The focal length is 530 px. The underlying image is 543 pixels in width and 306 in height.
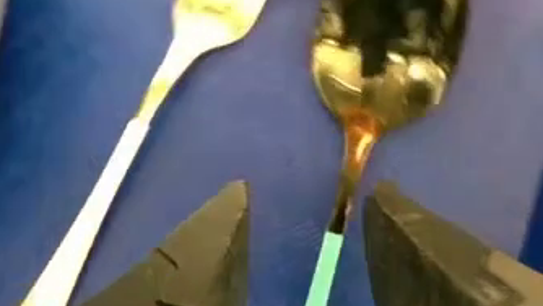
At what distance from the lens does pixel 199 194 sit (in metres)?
0.145

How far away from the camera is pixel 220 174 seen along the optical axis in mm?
145

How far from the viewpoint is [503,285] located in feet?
0.218

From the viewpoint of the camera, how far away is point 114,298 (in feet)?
0.207

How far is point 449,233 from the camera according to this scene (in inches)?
3.23

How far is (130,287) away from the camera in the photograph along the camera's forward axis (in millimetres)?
66
